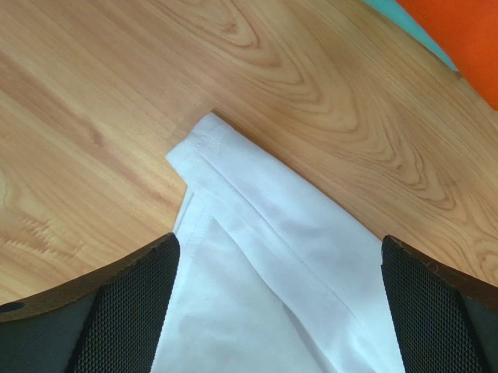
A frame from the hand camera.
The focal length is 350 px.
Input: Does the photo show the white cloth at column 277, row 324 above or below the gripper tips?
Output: below
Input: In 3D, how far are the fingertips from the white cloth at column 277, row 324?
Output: 16.5 cm
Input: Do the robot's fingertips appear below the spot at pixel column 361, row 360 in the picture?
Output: no
